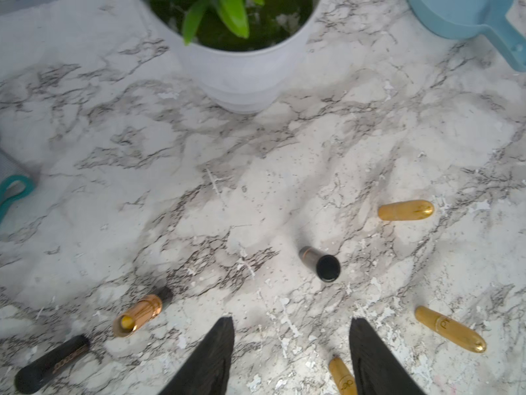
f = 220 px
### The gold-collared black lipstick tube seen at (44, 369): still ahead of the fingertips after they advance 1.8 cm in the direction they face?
yep

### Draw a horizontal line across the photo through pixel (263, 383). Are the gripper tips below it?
nope

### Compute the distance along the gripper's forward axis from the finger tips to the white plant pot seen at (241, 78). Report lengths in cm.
11.9 cm

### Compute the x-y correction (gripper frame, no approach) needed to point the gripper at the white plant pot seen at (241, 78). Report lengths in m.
left: 0.035 m, then up: 0.090 m

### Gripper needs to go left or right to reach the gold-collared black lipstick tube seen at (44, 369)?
left

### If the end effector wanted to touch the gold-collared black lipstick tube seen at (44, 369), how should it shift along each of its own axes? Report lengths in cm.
left: 18.9 cm, then down: 9.6 cm, then forward: 3.5 cm

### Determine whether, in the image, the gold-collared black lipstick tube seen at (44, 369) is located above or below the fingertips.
below

